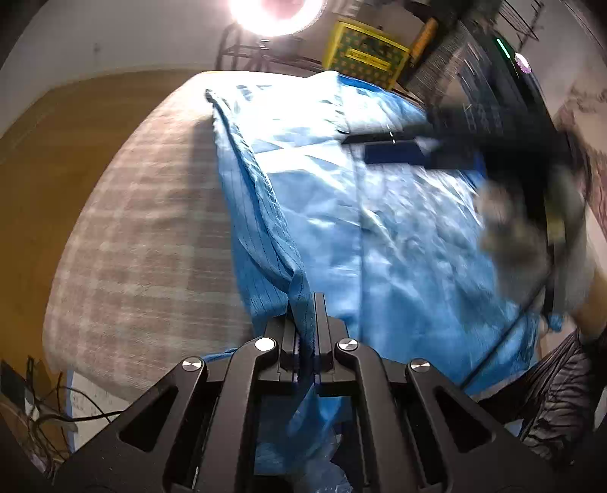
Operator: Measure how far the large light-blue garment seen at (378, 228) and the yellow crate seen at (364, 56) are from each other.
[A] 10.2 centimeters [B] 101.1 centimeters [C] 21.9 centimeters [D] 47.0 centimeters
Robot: [B]
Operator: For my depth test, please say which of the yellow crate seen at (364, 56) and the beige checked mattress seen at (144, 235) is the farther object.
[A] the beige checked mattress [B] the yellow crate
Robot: [B]
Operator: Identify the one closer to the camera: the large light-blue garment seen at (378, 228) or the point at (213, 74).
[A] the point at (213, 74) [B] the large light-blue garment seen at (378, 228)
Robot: [B]
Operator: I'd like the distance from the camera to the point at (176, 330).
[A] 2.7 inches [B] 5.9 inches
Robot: [B]
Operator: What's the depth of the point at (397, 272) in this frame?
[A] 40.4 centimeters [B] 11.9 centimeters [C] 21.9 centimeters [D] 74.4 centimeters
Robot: [C]
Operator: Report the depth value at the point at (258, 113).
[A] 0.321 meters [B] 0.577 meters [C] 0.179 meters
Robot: [A]
